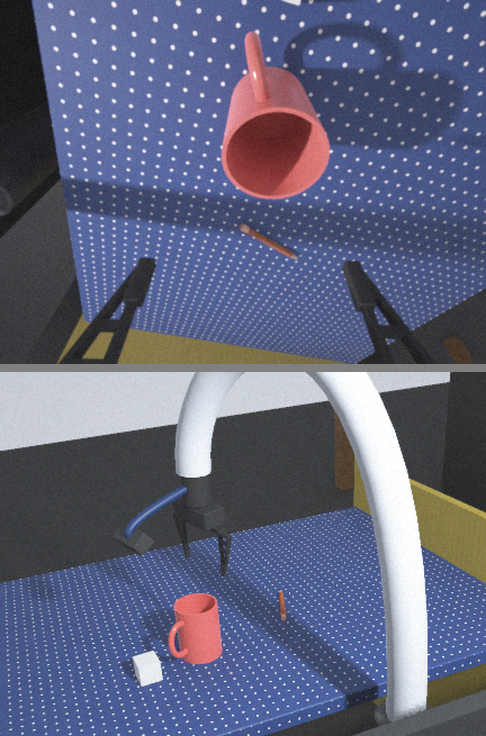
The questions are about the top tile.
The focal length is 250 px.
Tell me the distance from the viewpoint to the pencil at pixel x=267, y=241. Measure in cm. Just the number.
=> 37.5
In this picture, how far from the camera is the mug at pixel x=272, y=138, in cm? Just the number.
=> 27.4
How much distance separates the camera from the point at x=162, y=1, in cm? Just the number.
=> 20.7
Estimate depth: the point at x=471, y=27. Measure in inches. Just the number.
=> 8.3
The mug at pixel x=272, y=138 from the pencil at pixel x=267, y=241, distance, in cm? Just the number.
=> 16.9
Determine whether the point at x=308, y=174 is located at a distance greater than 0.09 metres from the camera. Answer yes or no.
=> yes
